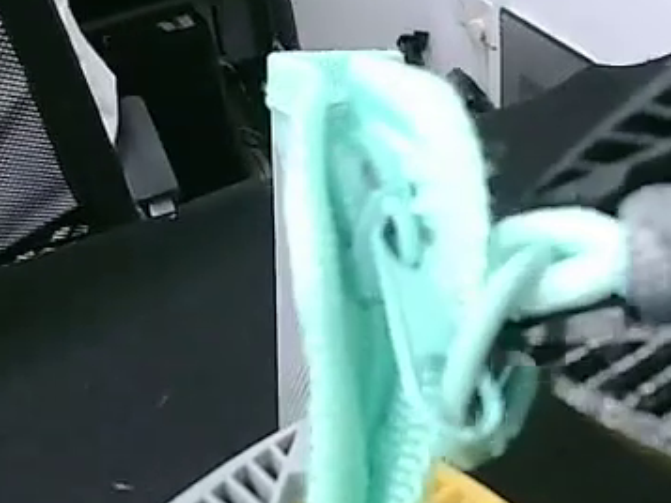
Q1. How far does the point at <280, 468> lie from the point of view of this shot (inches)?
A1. about 4.4 inches

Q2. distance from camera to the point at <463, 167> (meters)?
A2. about 0.096 meters

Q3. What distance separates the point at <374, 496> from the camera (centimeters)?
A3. about 9.6 centimeters

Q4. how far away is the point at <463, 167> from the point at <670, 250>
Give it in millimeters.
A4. about 24 millimeters

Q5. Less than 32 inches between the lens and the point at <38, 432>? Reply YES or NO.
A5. YES

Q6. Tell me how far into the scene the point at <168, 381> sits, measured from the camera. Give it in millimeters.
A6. about 365 millimeters

